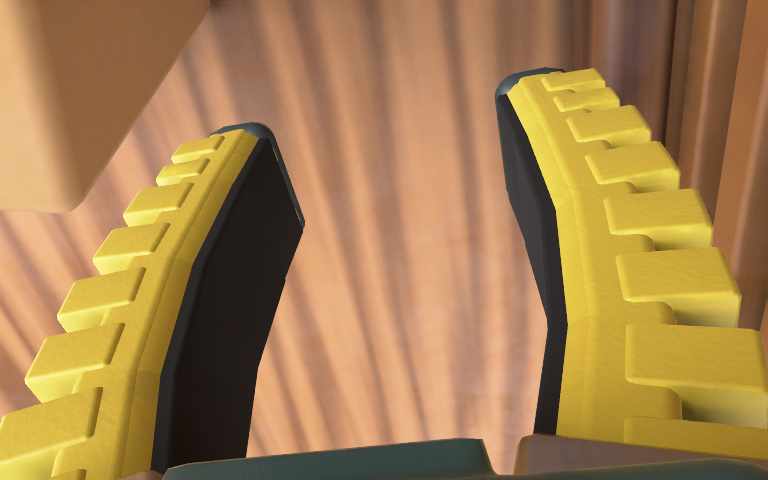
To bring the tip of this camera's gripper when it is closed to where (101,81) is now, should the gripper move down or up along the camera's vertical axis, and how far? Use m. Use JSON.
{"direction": "up", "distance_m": 0.041}

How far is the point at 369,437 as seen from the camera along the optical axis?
0.648 meters

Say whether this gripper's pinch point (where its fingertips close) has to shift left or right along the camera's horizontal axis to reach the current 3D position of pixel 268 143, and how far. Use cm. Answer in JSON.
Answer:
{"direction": "left", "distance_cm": 2.6}

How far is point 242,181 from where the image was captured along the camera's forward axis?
12.3 centimetres

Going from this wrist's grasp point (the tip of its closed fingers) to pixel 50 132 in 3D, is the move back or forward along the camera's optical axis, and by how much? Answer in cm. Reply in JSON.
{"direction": "forward", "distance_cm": 6.3}

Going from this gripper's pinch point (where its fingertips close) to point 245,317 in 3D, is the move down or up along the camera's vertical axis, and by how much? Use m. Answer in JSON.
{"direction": "down", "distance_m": 0.029}

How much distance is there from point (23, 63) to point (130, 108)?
0.245 ft

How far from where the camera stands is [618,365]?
2.70 inches

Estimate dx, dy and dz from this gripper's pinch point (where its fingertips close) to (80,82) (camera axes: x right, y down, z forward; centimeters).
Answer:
(-10.2, -3.7, 7.5)

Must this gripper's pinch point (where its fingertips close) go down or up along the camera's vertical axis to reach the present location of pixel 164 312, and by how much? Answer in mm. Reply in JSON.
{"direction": "down", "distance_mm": 26}

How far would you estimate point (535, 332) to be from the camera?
56.0cm

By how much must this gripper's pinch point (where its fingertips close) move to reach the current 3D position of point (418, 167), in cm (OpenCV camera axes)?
(2.3, -3.6, 32.2)

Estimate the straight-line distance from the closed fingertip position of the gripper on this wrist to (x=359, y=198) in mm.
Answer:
339

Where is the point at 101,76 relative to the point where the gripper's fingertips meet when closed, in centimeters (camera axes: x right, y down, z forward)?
(-10.2, -4.3, 9.2)

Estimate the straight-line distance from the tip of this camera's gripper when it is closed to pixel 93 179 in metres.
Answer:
0.139

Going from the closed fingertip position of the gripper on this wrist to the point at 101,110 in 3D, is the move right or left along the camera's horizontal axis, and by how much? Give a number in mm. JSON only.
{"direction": "left", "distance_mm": 103}

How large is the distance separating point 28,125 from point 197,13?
0.181 meters

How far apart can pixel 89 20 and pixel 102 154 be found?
4.6 cm

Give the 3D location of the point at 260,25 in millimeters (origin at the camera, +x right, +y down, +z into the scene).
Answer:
(-76, -132, 401)

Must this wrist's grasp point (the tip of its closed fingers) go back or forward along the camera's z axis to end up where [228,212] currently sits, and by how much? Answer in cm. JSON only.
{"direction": "back", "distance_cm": 2.5}
